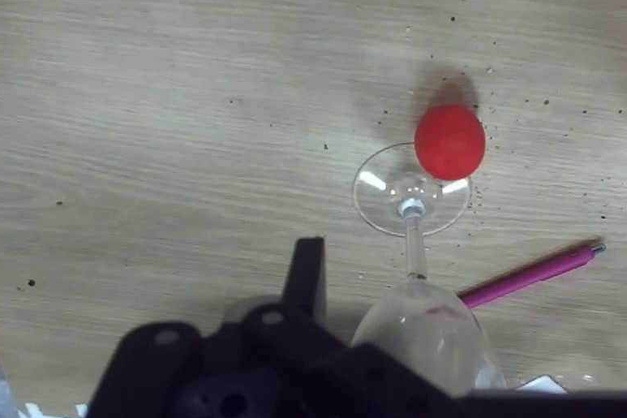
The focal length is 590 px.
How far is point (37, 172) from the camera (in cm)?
39.1
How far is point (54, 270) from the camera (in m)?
0.449
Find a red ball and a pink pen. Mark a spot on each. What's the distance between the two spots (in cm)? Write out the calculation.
Red ball: at (450, 134), depth: about 33.0 cm
Pink pen: at (565, 261), depth: about 42.4 cm
Difference in the image plane: about 12.4 cm
Depth difference = 42.4 - 33.0 = 9.4 cm
Distance = sqrt(difference in the image plane^2 + depth difference^2) = sqrt(12.4^2 + 9.4^2) = 15.6 cm
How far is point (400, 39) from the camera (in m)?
0.332
